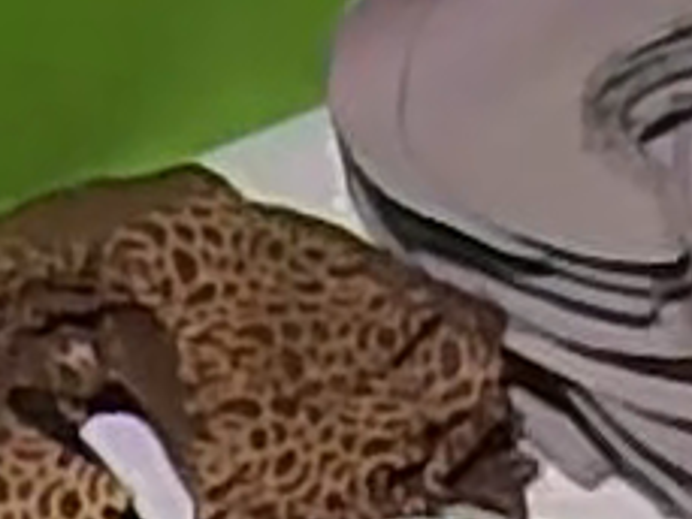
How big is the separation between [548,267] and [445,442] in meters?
0.057

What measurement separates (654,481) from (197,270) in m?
0.145

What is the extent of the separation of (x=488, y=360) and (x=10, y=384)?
13.4 cm

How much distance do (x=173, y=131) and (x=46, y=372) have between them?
0.369ft

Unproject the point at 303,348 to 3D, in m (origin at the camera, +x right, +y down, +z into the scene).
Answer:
(-0.012, 0.025, 0.665)

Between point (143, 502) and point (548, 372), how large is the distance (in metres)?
0.117

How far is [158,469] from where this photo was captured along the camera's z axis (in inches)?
26.24

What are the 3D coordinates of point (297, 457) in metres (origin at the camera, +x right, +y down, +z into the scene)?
(-0.013, 0.054, 0.645)

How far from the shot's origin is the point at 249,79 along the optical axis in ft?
2.522

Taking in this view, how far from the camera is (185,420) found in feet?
2.179

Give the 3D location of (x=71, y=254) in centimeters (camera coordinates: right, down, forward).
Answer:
(-7.8, -0.1, 68.7)

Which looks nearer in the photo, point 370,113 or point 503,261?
point 503,261

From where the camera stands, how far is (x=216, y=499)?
25.41 inches

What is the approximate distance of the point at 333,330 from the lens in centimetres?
66.7

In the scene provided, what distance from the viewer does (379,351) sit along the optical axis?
2.167ft

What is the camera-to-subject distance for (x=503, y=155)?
69.9cm

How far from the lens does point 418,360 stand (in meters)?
0.658

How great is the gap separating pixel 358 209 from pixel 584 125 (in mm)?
82

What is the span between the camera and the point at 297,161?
0.759 m
